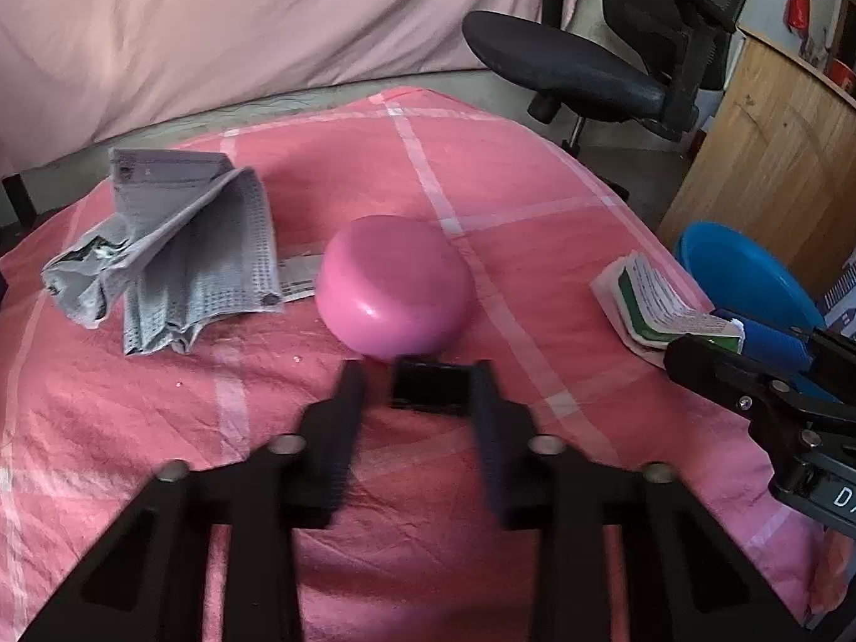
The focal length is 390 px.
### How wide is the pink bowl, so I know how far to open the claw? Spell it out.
Two inches

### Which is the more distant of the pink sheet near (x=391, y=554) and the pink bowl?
The pink bowl

